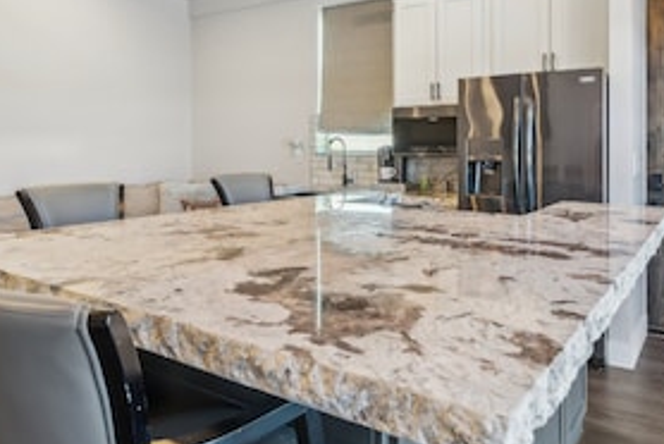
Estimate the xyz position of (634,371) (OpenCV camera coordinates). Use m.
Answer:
(1.70, 0.79, 3.11)

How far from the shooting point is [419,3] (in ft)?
13.3

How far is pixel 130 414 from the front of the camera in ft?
2.29

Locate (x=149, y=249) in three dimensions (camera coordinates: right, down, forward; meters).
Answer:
(-0.46, 0.05, 1.43)

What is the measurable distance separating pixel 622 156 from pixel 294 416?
295 centimetres

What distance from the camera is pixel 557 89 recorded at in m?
3.16

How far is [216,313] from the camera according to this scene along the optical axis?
87 cm

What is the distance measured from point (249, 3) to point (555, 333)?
5562mm

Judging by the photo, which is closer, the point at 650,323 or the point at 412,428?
the point at 412,428

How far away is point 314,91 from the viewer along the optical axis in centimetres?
528

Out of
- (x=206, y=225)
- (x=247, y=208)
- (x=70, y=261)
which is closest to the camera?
(x=70, y=261)

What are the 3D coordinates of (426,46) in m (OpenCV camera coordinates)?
(0.76, -1.41, 4.07)

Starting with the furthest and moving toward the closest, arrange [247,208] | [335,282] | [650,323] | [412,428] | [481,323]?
[650,323] → [247,208] → [335,282] → [481,323] → [412,428]

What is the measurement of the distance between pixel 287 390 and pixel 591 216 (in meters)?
1.48

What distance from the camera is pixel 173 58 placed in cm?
603

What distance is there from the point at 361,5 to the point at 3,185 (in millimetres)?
3545

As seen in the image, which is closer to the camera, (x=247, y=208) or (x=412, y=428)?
(x=412, y=428)

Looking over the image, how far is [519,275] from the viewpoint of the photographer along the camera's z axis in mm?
1068

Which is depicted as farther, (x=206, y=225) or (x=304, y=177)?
(x=304, y=177)

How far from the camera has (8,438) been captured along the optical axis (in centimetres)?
79

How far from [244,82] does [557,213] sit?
14.8ft

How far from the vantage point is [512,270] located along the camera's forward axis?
1113 millimetres

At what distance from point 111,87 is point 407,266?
5.16 meters
